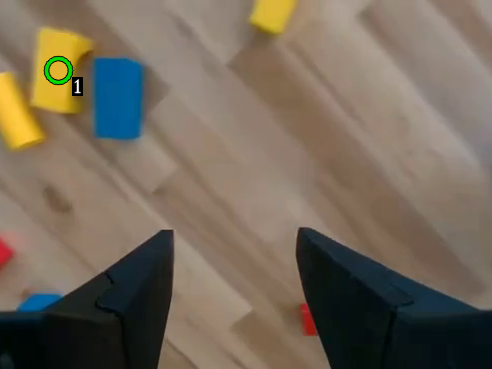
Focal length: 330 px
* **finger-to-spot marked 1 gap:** 22.8 centimeters
